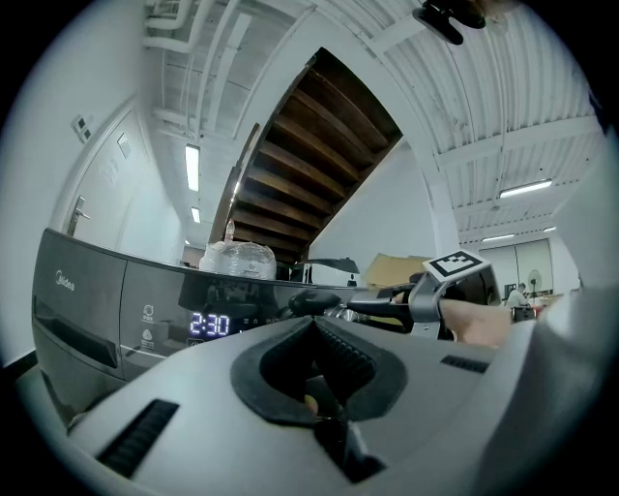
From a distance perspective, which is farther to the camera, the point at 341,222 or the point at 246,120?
the point at 341,222

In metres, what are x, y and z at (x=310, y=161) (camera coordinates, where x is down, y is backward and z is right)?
(-0.916, -1.437, 0.017)

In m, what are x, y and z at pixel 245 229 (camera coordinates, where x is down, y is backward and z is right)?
(-0.230, -1.837, -0.853)

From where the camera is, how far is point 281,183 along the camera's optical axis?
148.6cm

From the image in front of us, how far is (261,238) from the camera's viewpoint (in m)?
1.975

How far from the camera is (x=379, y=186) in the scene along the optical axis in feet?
5.115

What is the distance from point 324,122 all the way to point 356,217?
3.637 ft

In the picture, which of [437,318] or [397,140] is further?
[397,140]

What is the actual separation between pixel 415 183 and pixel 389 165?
1.449 ft

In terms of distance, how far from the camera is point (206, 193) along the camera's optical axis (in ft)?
8.963

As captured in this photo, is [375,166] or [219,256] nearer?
[219,256]

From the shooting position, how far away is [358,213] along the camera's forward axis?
1733 millimetres

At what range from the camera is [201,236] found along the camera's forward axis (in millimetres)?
3626

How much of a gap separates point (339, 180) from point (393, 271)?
135.5 centimetres

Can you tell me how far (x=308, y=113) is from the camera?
1.022 meters

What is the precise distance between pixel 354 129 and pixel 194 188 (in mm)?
2763

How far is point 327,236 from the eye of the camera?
2094 mm

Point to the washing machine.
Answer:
(92,320)
